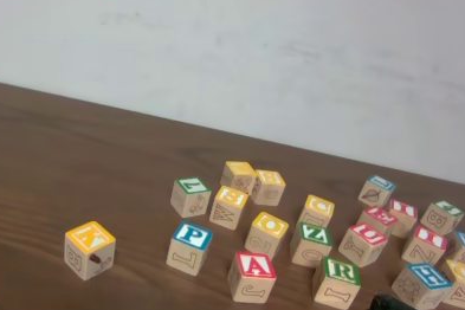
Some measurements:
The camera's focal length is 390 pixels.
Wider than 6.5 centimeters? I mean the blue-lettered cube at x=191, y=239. No
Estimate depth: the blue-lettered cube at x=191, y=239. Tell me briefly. 33.0 centimeters or so.
